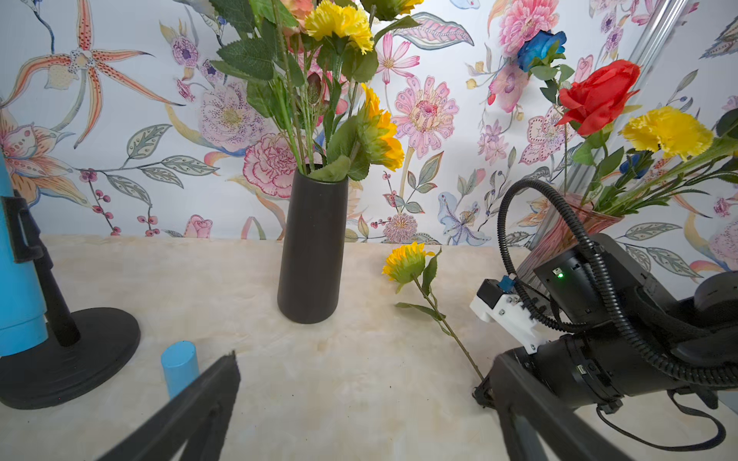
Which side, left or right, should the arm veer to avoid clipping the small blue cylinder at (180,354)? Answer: right
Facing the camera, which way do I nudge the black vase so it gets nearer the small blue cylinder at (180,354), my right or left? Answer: right
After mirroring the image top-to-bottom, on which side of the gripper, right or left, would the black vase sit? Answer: left
